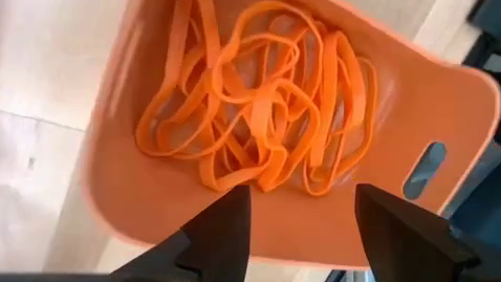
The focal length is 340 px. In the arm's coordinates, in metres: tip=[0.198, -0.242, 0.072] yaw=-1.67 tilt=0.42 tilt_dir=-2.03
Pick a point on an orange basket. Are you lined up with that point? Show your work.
Orange basket: at (439, 98)
Spot straight below the gripper: (253, 140)
Gap right in the picture: about 0.091 m
Gap up in the picture: about 0.010 m
Picture right, in the arm's axes = (cos(yaw), sin(yaw)) = (cos(-1.67), sin(-1.67)) = (-0.099, -0.995)
Picture up, in the arm's axes = (-sin(yaw), cos(yaw)) = (0.995, -0.099)
Move = gap right * picture right + gap up * picture up = 0.091 * (-0.099, -0.995) + 0.010 * (0.995, -0.099) = (0.001, -0.092) m
Target = tip + move = (0.198, -0.242) + (0.001, -0.092) = (0.199, -0.334) m
Distance to move = sqrt(0.001^2 + (-0.092)^2) = 0.092 m
Lined up (within 0.02 m)? 0.092 >= 0.02, so no
